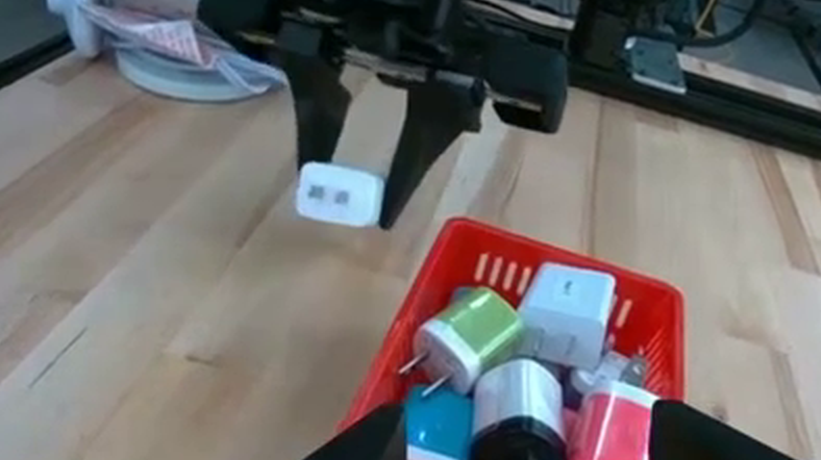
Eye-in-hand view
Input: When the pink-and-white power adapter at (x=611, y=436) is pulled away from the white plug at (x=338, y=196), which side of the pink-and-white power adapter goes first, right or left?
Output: Right
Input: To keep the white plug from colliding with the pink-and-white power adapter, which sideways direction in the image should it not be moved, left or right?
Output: Right
